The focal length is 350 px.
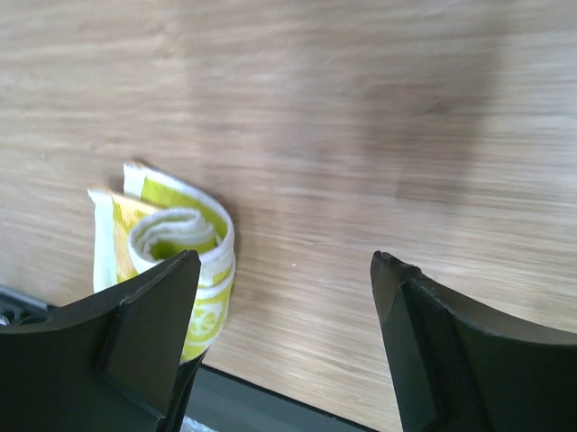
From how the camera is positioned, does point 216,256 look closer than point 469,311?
No

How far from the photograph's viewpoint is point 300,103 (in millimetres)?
168

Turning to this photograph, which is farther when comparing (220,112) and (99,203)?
(99,203)

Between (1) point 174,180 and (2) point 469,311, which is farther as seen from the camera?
(1) point 174,180

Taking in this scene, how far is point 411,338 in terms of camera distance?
0.103m

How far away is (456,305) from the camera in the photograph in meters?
0.088

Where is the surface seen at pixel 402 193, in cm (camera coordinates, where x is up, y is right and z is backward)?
(1.1, 5.4, -16.8)

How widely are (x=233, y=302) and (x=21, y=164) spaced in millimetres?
227

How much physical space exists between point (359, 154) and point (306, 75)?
4.4 centimetres

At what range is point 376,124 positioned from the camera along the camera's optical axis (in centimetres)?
15.7

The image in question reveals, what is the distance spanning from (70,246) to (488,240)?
0.353m

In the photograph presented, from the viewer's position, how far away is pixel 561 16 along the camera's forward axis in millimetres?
114

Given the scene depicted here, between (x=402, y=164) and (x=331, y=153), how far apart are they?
3.4 centimetres

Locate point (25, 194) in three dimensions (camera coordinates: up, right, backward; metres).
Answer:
(0.020, -0.249, -0.329)

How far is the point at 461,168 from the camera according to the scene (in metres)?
0.151

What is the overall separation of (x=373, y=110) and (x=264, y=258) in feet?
0.391

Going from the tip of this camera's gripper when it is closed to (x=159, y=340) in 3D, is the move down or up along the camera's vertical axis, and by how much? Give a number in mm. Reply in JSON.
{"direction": "down", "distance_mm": 20}

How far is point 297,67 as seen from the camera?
0.160 metres

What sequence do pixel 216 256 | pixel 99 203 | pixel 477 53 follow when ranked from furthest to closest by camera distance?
pixel 99 203 > pixel 216 256 > pixel 477 53

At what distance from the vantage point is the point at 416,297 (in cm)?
10.0

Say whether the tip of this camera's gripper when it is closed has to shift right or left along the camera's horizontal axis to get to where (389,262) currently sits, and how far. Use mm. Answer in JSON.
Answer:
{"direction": "right", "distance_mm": 40}

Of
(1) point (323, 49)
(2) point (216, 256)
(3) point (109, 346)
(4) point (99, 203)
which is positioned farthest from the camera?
(4) point (99, 203)

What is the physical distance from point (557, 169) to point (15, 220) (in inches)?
17.88

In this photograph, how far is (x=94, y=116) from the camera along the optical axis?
0.773ft

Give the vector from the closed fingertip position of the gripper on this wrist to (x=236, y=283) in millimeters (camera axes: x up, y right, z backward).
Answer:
(-31, -36, -106)

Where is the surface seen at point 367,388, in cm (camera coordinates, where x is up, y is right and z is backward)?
(-12.3, 5.5, -25.0)

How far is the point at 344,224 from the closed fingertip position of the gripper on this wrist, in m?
0.054
